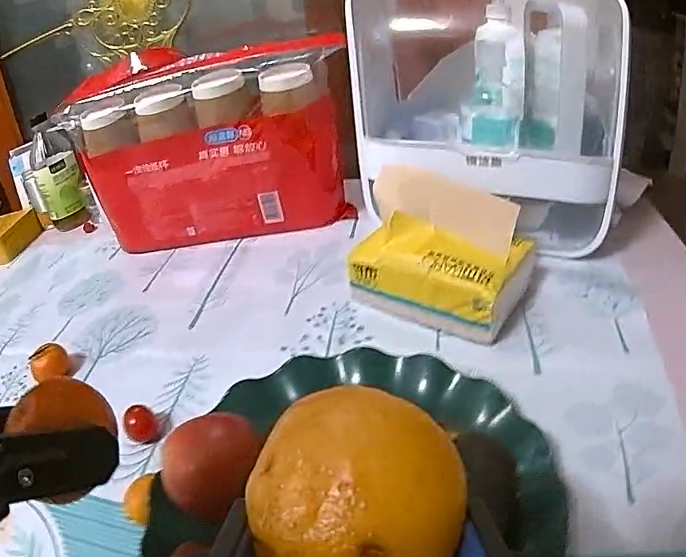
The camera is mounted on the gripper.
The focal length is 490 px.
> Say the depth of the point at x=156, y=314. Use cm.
46.4 cm
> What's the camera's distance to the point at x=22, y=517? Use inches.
10.8 in
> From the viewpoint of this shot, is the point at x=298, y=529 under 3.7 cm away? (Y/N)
N
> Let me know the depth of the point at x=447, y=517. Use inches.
3.5 in
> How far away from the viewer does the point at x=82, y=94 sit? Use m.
0.473 m
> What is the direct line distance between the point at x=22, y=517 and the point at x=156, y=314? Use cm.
23.8 cm
